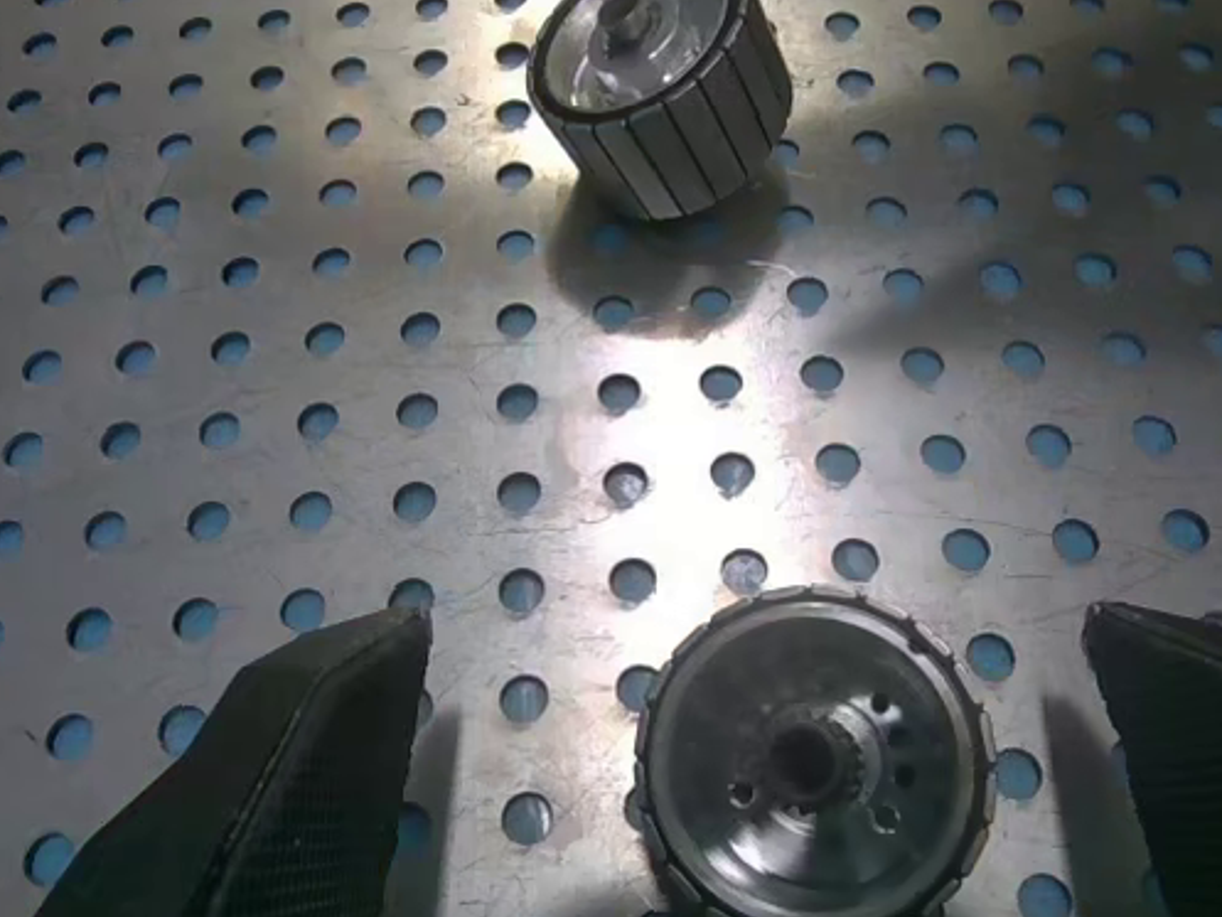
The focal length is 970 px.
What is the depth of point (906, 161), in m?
0.153
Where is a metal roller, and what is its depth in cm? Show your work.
Pixel: (657, 70)
Edge pixels: (566, 148), (764, 16)
Span in the image = sqrt((764 - 566)^2 + (148 - 16)^2) = 238 px
Actual span: about 3.3 cm
Depth = focal length * actual span / span in the image = 970 * 3.3 / 238 = 13.4 cm
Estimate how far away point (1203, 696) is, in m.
0.082
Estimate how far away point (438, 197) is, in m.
0.155
